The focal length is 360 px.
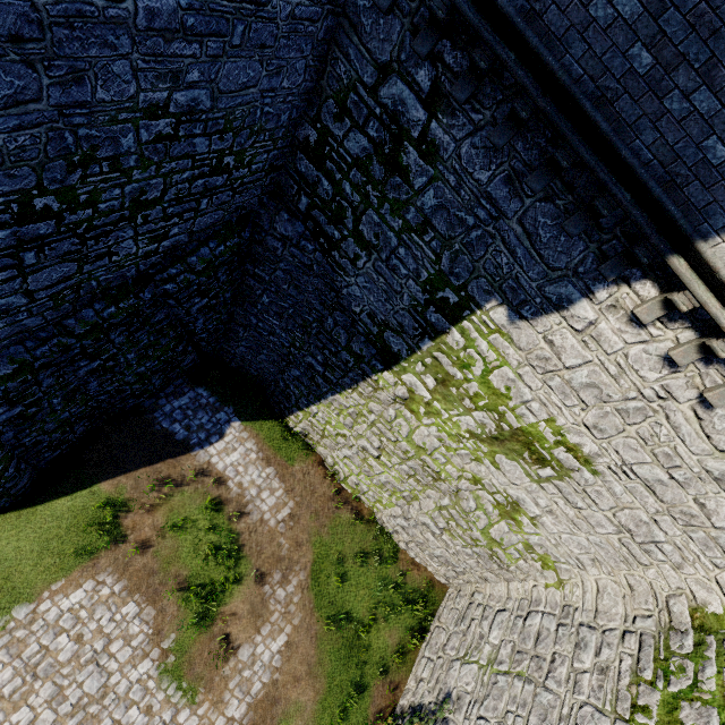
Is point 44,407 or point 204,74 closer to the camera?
point 204,74

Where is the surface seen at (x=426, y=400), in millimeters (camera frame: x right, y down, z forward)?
(1970, 1168, 11156)

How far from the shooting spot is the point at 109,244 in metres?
7.21

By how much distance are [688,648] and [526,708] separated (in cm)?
441

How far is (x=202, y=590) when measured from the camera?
11508 mm

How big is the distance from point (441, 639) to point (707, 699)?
27.0ft

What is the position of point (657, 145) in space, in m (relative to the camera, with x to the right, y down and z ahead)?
(4.00, -2.94, 4.91)

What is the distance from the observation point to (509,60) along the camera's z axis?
17.6 ft

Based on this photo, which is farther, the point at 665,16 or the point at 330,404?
the point at 330,404

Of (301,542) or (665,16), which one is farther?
(301,542)

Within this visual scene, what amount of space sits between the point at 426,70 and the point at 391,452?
10.6 meters

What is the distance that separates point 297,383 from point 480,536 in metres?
8.45

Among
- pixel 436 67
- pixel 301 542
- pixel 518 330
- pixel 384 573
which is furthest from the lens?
pixel 384 573

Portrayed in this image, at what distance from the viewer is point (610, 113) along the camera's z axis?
197 inches

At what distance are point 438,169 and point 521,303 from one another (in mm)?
3224

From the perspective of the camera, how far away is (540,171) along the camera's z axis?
242 inches

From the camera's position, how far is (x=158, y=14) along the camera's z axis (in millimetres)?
4566

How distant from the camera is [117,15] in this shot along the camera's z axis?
14.0 ft

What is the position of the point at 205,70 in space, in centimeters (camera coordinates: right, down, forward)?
(-245, -456, 566)

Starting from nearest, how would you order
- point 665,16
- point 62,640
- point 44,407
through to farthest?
point 665,16 < point 44,407 < point 62,640

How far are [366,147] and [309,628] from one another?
576 inches

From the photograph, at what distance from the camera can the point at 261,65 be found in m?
6.34

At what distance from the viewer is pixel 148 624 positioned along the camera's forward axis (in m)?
10.8
